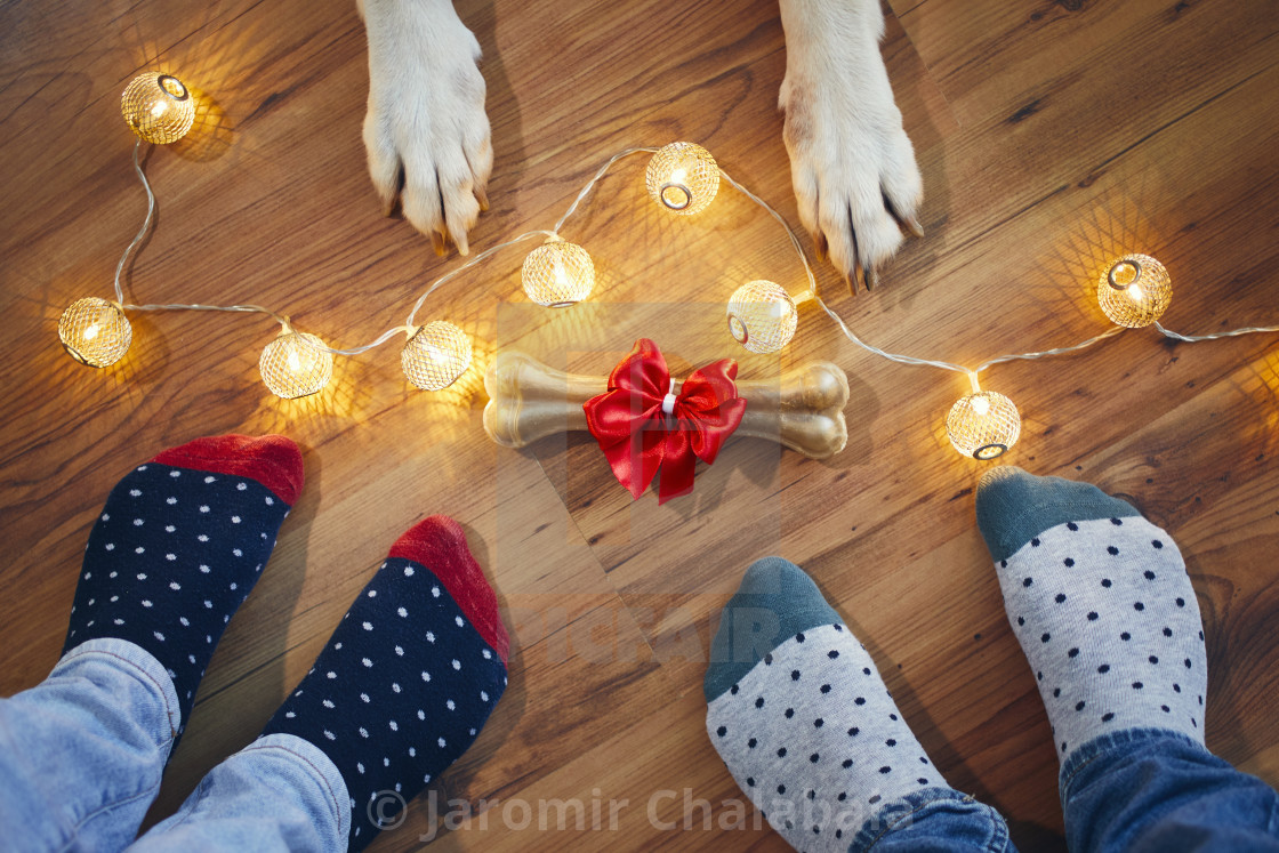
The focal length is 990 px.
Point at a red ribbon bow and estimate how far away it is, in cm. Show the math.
Pixel: (662, 419)
Edges: (600, 449), (735, 385)
Size in pixels = sqrt((735 - 600)**2 + (449 - 385)**2) = 149 px
Physical size ~ 8.5 cm
Depth = focal length * physical size / size in pixels = 990 * 8.5 / 149 = 56.5 cm
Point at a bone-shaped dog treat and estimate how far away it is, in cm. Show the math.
Pixel: (765, 417)
Edges: (489, 396), (842, 412)
Size in pixels = sqrt((842 - 489)**2 + (412 - 396)**2) = 353 px
Physical size ~ 20.8 cm
Depth = focal length * physical size / size in pixels = 990 * 20.8 / 353 = 58.3 cm
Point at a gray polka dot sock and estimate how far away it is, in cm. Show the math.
Pixel: (1095, 608)
Edges: (1011, 467), (1197, 741)
Size in pixels = sqrt((1197 - 1011)**2 + (741 - 467)**2) = 331 px
Physical size ~ 19.7 cm
Depth = focal length * physical size / size in pixels = 990 * 19.7 / 331 = 58.9 cm
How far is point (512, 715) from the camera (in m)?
0.61
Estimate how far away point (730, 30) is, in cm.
61.9
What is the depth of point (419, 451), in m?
0.62
